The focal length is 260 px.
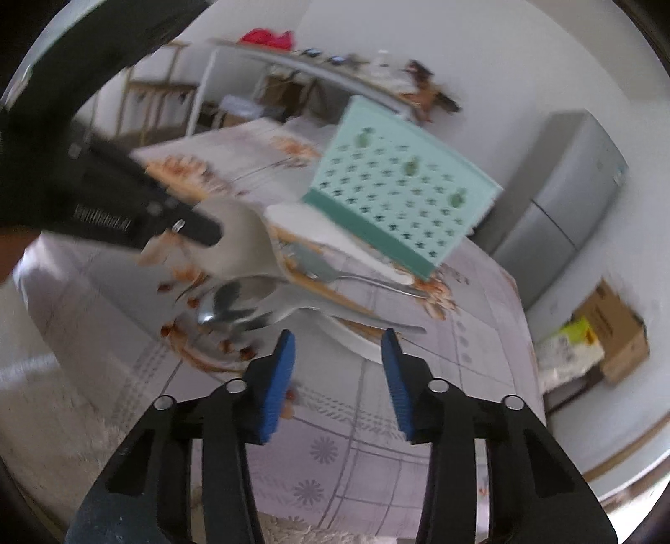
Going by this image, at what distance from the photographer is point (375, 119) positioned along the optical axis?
228mm

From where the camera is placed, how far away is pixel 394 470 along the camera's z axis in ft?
0.411

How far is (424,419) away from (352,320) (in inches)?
5.39

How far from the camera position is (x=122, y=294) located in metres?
0.122

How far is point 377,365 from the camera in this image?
0.617 ft

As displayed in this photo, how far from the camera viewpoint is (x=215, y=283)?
0.169m

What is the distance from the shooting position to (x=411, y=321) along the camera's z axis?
249 mm

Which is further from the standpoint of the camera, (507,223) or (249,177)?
(507,223)

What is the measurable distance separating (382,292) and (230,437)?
0.222 m

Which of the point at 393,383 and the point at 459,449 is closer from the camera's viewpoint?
the point at 459,449

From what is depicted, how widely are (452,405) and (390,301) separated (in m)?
0.192

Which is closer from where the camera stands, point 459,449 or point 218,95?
point 459,449

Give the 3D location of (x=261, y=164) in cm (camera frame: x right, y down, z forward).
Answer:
(-12.4, -16.9, 35.5)

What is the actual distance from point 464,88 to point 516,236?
1.154 meters

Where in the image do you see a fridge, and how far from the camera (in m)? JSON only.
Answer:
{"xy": [557, 209], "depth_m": 1.221}

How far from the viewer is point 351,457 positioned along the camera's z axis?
0.404 feet

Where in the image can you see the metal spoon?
[235, 306]

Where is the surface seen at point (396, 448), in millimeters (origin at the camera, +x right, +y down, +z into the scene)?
(35, 114, 139)

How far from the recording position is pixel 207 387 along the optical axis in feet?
0.383
